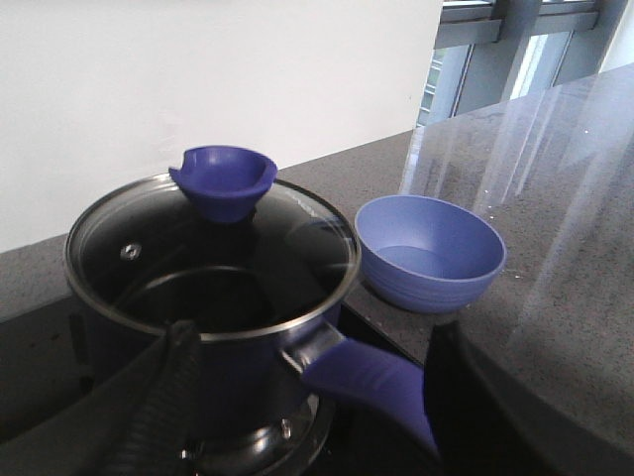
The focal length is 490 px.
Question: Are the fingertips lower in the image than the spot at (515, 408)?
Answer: No

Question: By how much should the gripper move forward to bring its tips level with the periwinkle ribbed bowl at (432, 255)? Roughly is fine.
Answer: Roughly 39 centimeters

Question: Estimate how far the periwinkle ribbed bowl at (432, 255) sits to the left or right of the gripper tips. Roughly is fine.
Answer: Right by 13 centimeters

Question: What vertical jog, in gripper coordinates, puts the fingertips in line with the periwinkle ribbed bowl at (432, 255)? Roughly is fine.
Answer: Down by 15 centimeters

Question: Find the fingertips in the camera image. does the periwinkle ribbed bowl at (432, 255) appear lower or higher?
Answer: Higher

